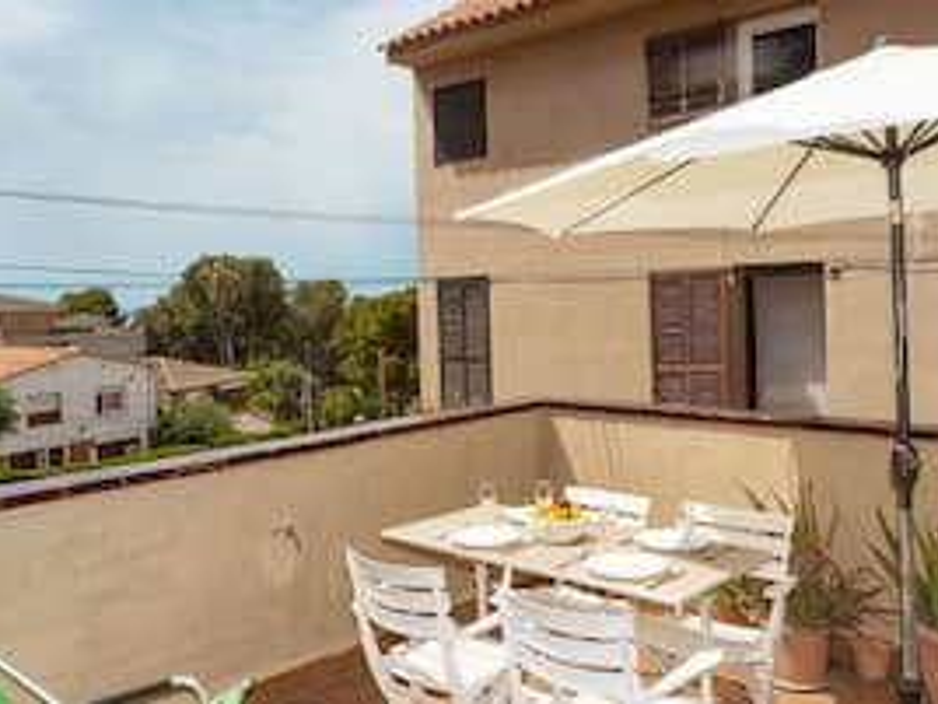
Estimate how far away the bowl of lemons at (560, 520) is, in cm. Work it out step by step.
Opposite edges: (528, 530), (585, 530)
True size ≈ 25.8 cm
Size in the image = 585 − 528 = 57 px
Focal length ≈ 970 px
Depth = focal length × true size / size in the image = 970 × 25.8 / 57 = 439.1 cm
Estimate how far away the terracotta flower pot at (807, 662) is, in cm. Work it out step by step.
Opposite edges: (803, 627), (803, 691)
True size ≈ 30.0 cm
Size in the image = 691 − 627 = 64 px
Depth = focal length × true size / size in the image = 970 × 30.0 / 64 = 454.7 cm
